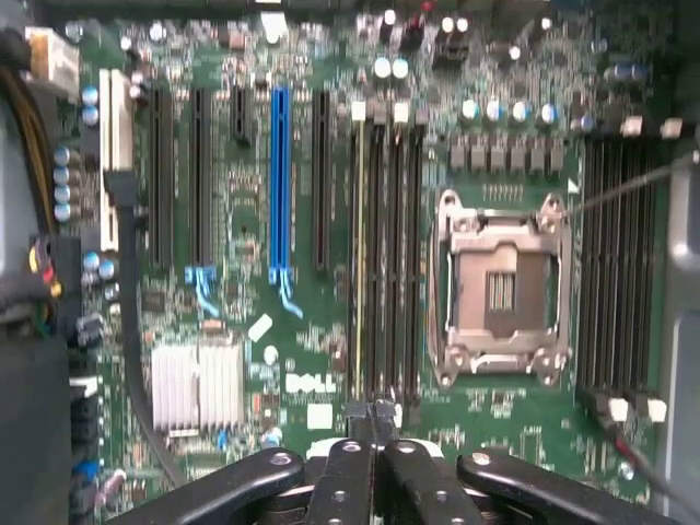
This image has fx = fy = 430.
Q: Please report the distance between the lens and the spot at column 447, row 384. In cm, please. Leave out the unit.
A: 23.1
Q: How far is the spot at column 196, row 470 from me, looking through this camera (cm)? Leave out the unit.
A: 23.0
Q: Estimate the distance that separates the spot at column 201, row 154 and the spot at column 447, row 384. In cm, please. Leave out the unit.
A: 17.4
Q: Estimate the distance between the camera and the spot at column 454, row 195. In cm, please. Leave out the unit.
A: 22.6
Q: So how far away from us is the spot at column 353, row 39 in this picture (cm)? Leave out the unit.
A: 22.2
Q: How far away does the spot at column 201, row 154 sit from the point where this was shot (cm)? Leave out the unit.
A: 21.3
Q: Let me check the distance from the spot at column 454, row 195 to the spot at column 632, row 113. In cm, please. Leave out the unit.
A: 10.6
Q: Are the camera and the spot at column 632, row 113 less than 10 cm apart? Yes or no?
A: No
